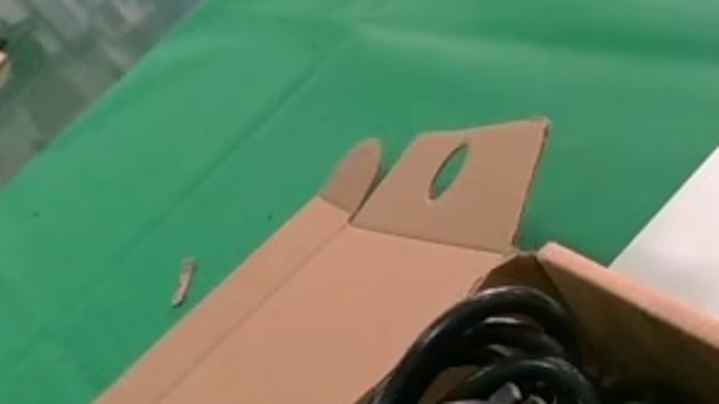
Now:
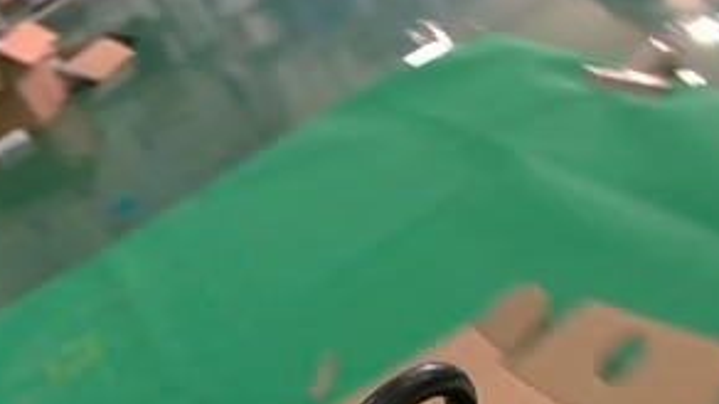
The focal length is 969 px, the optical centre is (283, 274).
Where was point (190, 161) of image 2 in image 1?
hidden
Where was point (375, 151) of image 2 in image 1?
[215, 61]
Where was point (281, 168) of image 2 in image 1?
[128, 101]
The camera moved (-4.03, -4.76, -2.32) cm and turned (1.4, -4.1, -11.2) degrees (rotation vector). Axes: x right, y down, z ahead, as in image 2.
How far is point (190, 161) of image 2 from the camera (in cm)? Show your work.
Same point in image 1: hidden, so can't triangulate
Estimated depth ≈ 338.4 cm
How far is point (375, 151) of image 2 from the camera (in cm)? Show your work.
Same point in image 1: (215, 61)
Lens distortion: small
Without the rotation = (215, 61) rotated by (-1.4, 4.1, 11.2) degrees = (324, 83)
Shift in y = 83 - 151 = -68 px
Pixels from centre = 83 - 274 = -191 px
Depth = (focal length × move down - pixels from centre × move ahead) / shift = (969 × (-4.76) - (-191) × (-2.32)) / (-68) = (-4612.44 - 443.12) / (-68) = -5055.56 / (-68) = 74.3 cm
